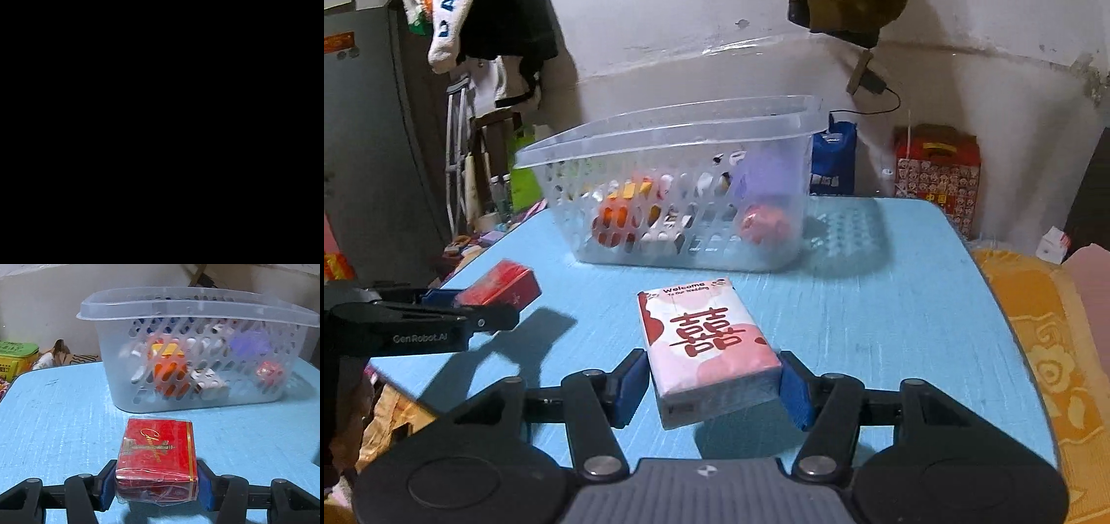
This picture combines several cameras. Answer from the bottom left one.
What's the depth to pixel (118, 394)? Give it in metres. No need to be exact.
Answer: 0.26
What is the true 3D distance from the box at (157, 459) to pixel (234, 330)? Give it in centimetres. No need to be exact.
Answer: 15
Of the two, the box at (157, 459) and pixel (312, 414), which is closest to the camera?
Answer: box at (157, 459)
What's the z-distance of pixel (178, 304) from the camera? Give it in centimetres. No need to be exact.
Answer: 20
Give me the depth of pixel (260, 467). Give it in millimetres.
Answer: 197
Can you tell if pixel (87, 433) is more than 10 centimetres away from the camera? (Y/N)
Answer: Y
